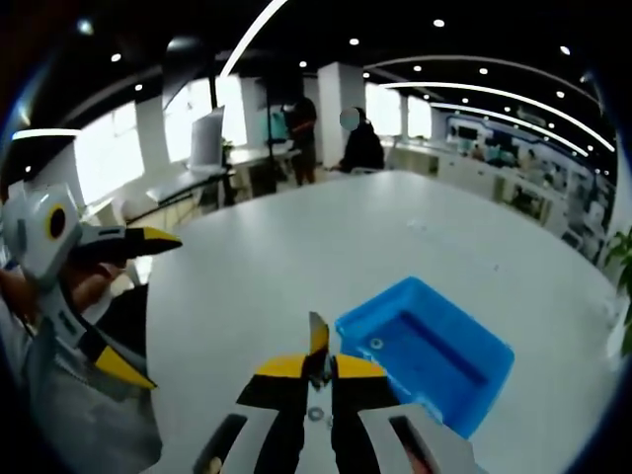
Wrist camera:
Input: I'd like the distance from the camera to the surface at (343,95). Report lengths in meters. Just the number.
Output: 2.85
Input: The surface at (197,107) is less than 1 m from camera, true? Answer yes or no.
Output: no
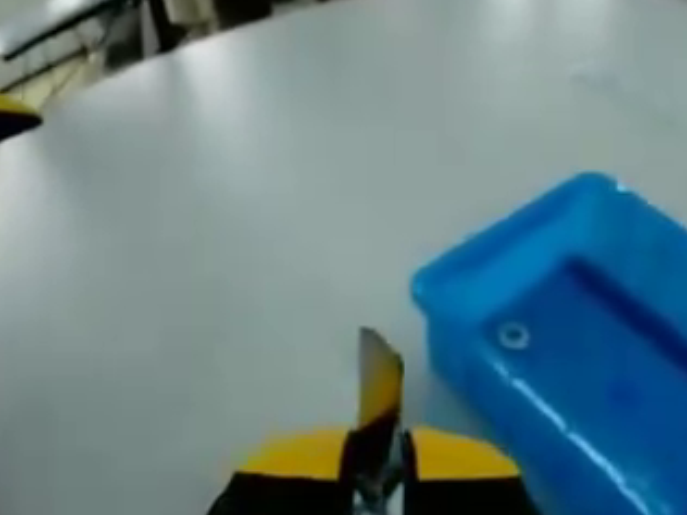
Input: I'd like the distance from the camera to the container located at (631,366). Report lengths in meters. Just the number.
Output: 0.19
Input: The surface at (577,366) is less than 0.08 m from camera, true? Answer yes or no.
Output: no
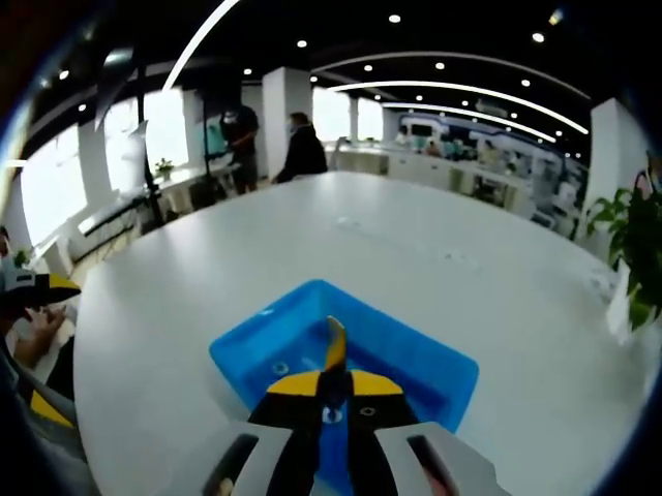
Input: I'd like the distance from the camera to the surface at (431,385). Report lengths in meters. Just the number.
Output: 0.15
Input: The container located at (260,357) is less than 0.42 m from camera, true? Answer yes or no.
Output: yes
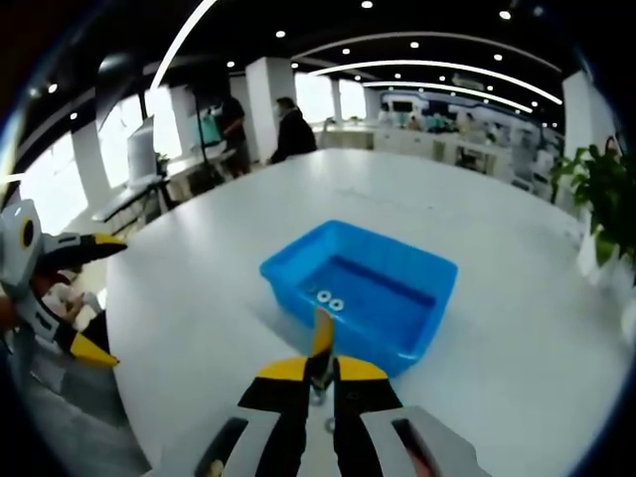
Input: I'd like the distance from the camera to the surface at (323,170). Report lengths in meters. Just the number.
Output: 0.68
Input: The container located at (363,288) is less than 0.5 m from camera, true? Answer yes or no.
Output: yes
